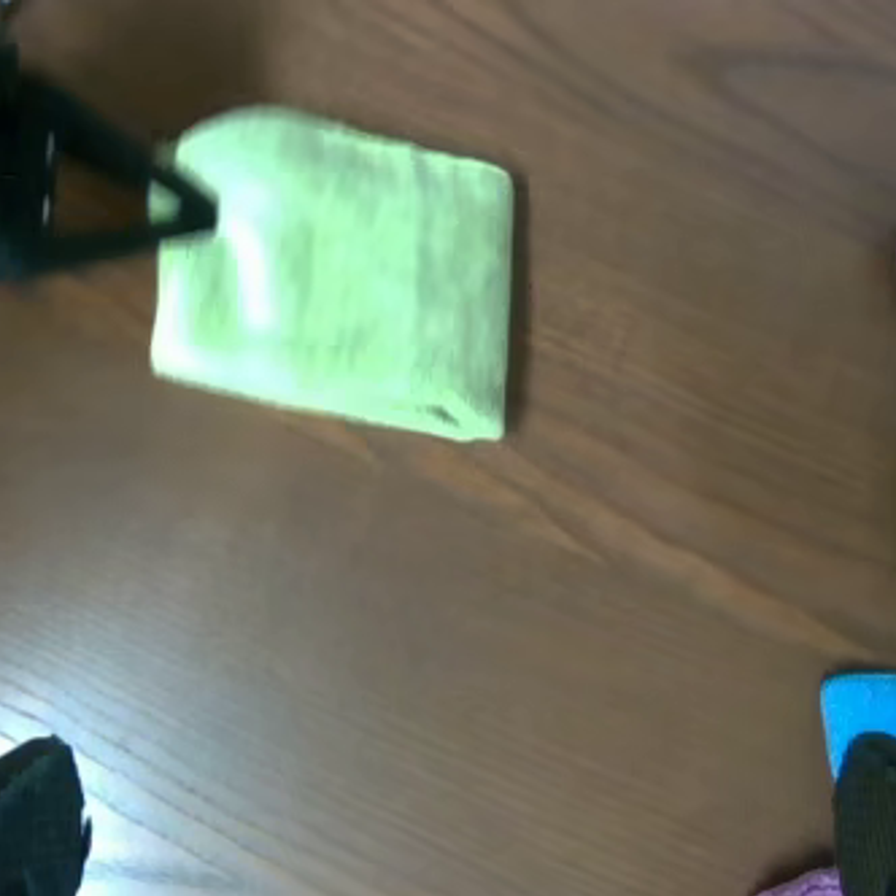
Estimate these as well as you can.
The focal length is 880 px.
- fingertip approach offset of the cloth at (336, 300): 11.5 inches.
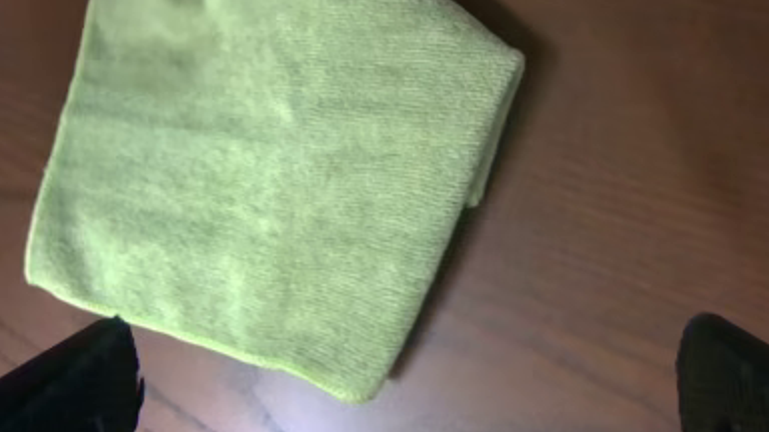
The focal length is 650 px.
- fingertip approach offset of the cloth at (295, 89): 7.7 inches.
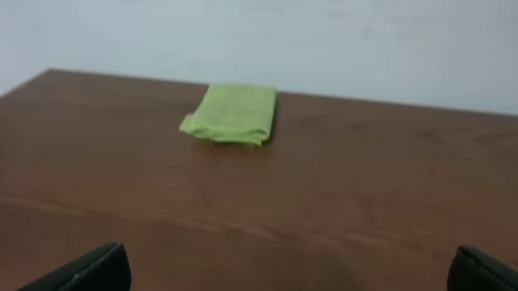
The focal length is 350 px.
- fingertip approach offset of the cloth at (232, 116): 16.5 inches.
